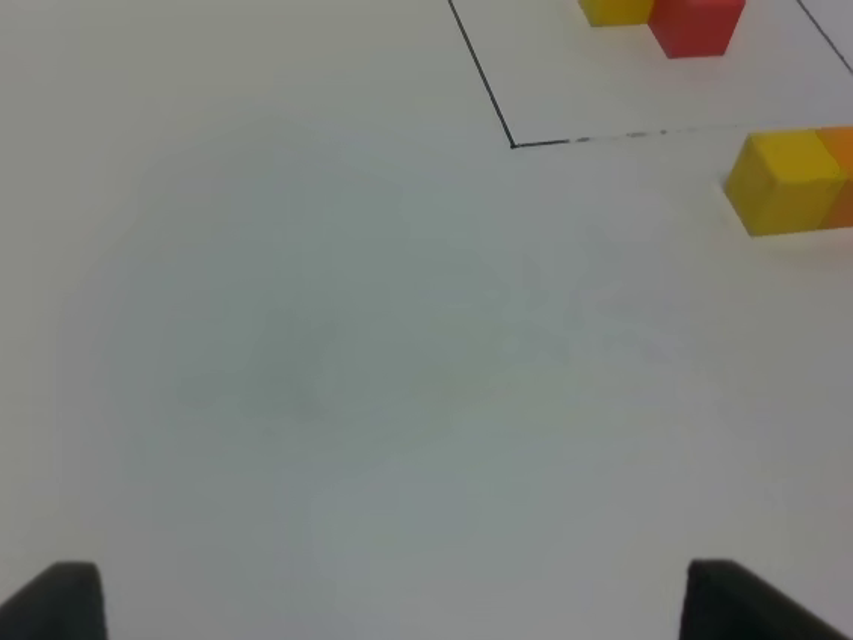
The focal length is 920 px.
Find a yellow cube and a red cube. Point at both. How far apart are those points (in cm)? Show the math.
Yellow cube: at (784, 184), depth ≈ 47.9 cm
Red cube: at (693, 29), depth ≈ 59.2 cm
Gap across the image ≈ 12.1 cm
Depth gap = 59.2 − 47.9 = 11.3 cm
Distance = √(gap across the image² + depth gap²) = √(12.1² + 11.3²) = 16.6 cm
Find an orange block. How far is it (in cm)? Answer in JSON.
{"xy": [838, 139], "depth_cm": 49.6}
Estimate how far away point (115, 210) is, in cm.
50.2
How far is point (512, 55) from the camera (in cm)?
59.9
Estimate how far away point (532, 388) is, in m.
0.44
